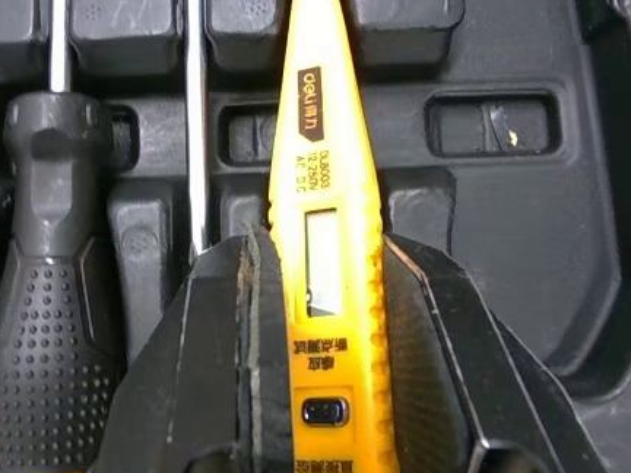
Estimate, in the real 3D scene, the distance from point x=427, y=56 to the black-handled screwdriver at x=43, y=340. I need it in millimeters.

93 millimeters

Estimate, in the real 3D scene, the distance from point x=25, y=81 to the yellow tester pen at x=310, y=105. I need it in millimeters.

61 millimeters

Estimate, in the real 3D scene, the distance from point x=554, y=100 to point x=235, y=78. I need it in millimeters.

71 millimeters

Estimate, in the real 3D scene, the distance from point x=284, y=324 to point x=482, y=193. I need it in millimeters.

70 millimeters

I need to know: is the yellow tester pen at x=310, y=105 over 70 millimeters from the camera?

yes

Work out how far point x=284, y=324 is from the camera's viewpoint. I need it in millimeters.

73 millimeters

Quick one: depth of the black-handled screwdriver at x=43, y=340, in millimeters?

100 millimeters

